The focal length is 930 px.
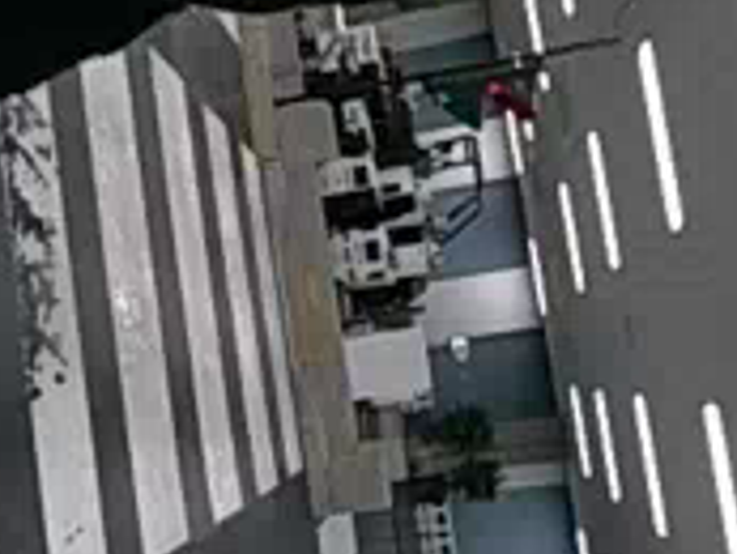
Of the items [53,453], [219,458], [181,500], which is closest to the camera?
[53,453]

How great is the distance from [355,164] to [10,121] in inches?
271.63

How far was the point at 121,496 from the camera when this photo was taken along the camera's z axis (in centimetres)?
300.2

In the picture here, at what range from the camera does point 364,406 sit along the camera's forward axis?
9.356m

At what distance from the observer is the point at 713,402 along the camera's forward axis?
6.415 m

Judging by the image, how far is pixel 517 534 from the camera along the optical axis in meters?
12.226

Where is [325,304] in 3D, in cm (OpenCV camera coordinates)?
(-37.8, 23.4, 780.5)

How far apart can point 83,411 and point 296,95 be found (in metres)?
4.618

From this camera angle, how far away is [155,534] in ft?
10.701

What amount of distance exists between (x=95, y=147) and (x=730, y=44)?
3.362 meters

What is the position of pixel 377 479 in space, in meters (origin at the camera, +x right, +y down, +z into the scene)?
(0.044, 1.479, 6.813)

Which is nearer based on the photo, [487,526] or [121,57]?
[121,57]

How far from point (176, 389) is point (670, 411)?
497.7 cm

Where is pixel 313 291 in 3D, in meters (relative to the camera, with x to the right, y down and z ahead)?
(-0.465, 0.122, 7.494)

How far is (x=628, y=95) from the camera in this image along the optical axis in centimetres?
746.3

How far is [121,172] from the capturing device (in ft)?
11.768

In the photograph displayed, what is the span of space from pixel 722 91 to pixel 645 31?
1.434 m

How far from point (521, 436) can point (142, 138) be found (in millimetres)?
8924

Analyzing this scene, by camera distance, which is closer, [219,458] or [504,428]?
[219,458]

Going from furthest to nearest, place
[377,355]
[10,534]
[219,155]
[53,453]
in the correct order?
[377,355], [219,155], [53,453], [10,534]

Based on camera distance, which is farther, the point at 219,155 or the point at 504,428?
the point at 504,428

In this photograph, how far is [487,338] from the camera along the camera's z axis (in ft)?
39.163

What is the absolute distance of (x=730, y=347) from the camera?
19.131ft
